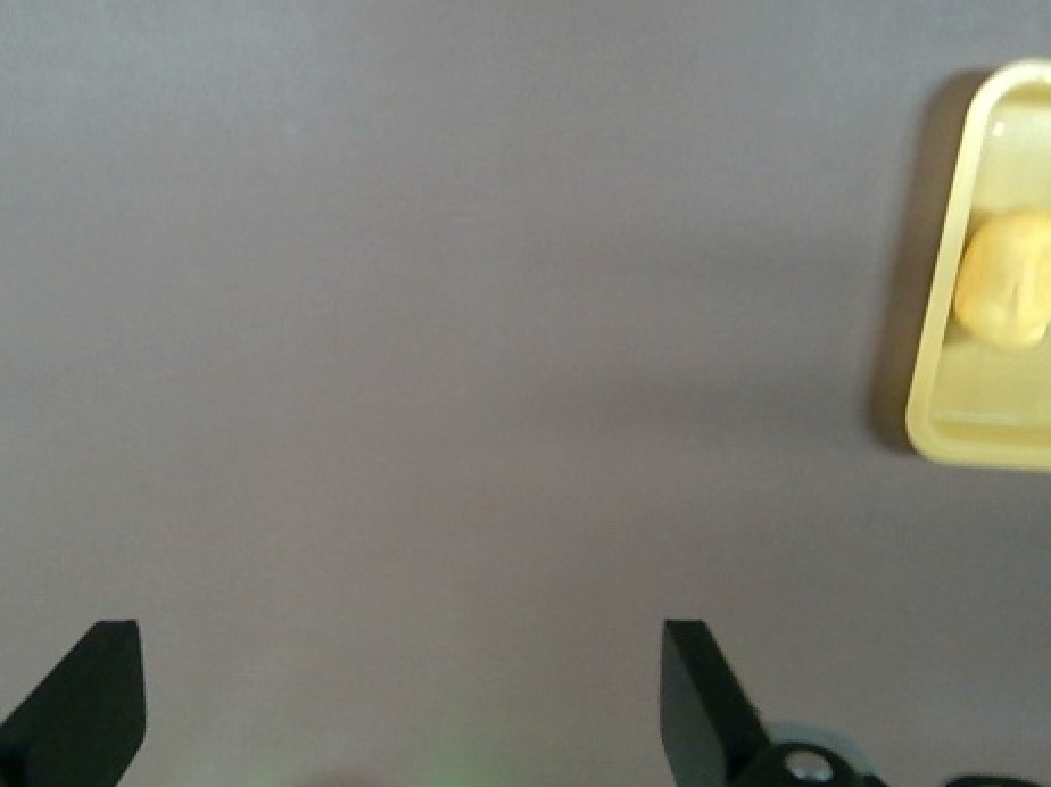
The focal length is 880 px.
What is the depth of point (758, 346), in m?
0.60
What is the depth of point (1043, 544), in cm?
62.3
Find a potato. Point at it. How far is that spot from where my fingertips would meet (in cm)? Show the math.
Where the fingertips would meet: pixel (404, 679), depth ≈ 16.4 cm
Potato: pixel (1015, 274), depth ≈ 55.3 cm
Ahead = object depth − fingertip depth = 55.3 − 16.4 = 38.9 cm
Right of the fingertips ≈ 36.2 cm
Down from the fingertips ≈ -10.8 cm
Distance = √(ahead² + right² + down²) = √(38.9² + 36.2² + (-10.8)²) = 54.2 cm
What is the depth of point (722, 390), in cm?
60.7
